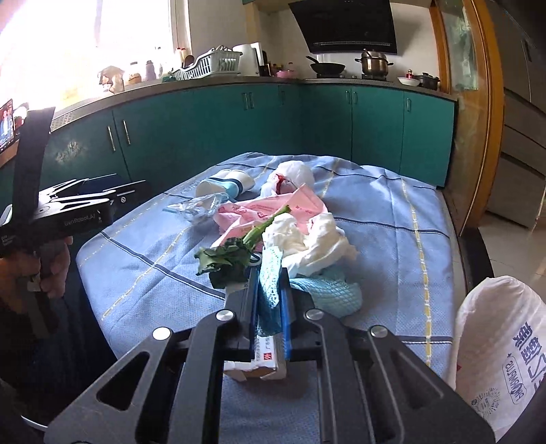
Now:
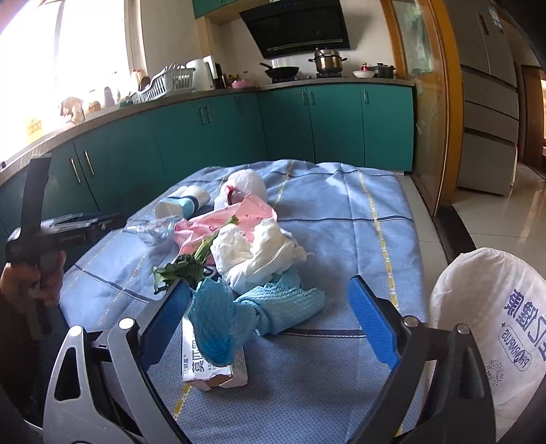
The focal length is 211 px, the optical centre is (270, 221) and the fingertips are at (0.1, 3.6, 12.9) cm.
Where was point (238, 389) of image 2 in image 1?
[274, 382]
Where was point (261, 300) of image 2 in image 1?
[310, 294]
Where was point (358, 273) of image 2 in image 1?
[397, 281]
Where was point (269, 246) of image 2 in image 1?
[325, 240]
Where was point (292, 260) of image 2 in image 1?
[342, 258]
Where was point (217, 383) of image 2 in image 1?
[258, 375]
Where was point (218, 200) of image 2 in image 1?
[265, 188]
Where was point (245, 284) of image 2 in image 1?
[295, 276]
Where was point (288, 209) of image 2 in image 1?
[334, 206]
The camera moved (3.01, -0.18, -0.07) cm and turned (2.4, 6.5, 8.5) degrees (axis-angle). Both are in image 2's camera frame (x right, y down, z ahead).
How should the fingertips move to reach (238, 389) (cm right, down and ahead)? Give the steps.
Same point in image 1: (274, 382)
Lens distortion: too large to triangulate
Estimated depth ≈ 11.6 cm
Right of the camera ≈ -2.4 cm
Down from the camera ≈ 12.3 cm
From the fingertips = (right, down, depth) − fingertips = (-2.4, 12.3, 11.6) − (0.1, 3.6, 12.9) = (-2.5, 8.7, -1.3) cm
Between the fingers? no
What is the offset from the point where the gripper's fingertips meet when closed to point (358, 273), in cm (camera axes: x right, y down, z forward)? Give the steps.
Same point in image 1: (397, 281)
Lens distortion: too large to triangulate
Estimated depth ≈ 19.6 cm
Right of the camera ≈ 8.9 cm
Down from the camera ≈ 5.3 cm
From the fingertips = (right, down, depth) − fingertips = (8.9, 5.3, 19.6) − (0.1, 3.6, 12.9) = (8.8, 1.7, 6.7) cm
Between the fingers? no
